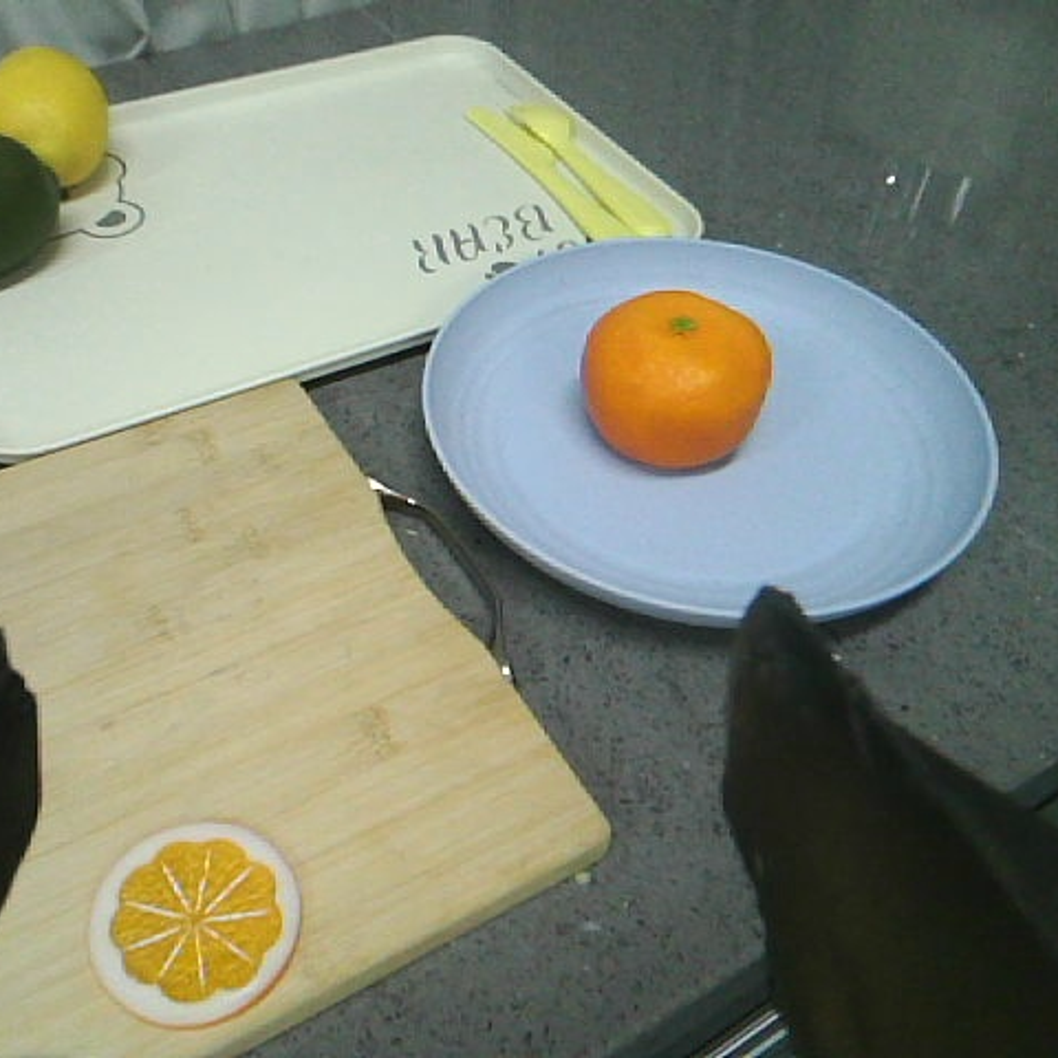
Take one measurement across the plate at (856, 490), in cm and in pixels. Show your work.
Physical size ≈ 21.7 cm
Opposite edges: (428, 433), (992, 433)
Apparent size = 992 - 428 = 564 px
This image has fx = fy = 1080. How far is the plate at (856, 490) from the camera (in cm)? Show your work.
Depth = focal length * physical size / apparent size = 1080 * 21.7 / 564 = 41.6 cm
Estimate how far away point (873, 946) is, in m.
0.081
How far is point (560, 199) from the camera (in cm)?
58.3
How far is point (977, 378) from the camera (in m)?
0.493
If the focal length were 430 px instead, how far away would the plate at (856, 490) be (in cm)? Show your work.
Depth = focal length * physical size / apparent size = 430 * 21.7 / 564 = 16.5 cm
